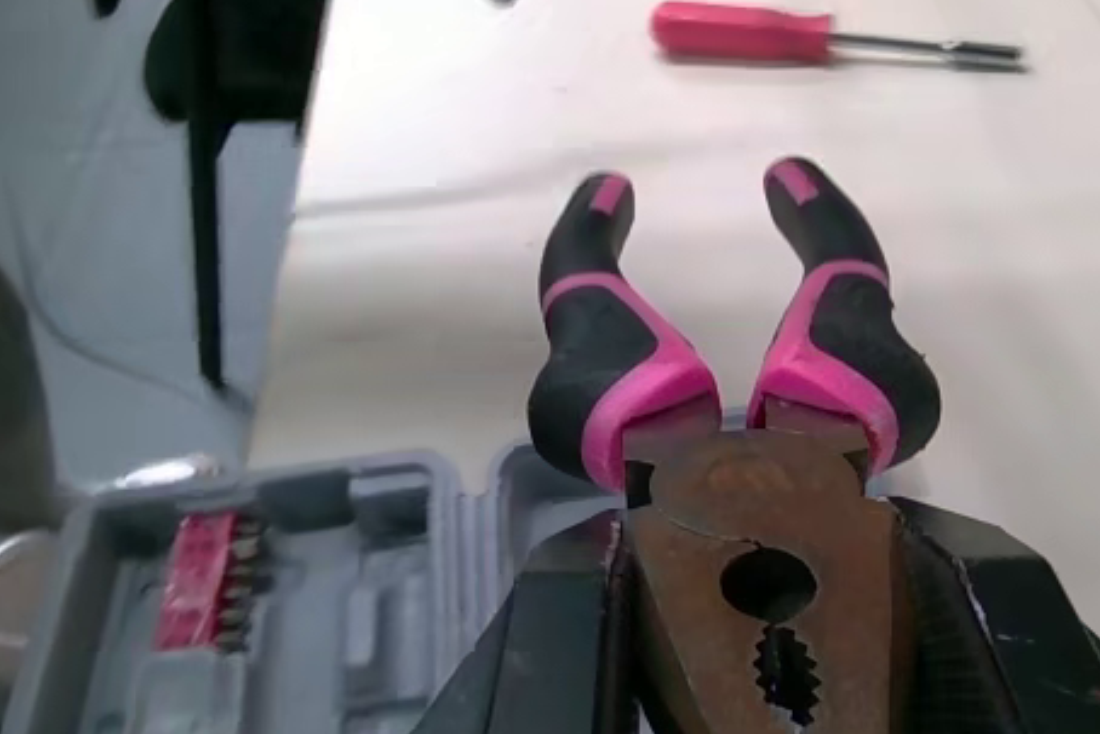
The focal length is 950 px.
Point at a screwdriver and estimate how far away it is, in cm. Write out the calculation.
Pixel: (686, 27)
Edges: (651, 26), (1021, 57)
Span in the image = sqrt((1021 - 651)^2 + (57 - 26)^2) = 371 px
True span: about 17.6 cm
Distance from the camera = focal length * true span / span in the image = 950 * 17.6 / 371 = 45.1 cm
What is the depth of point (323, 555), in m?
0.29
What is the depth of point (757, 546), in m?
0.08
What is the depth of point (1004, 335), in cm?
34.6
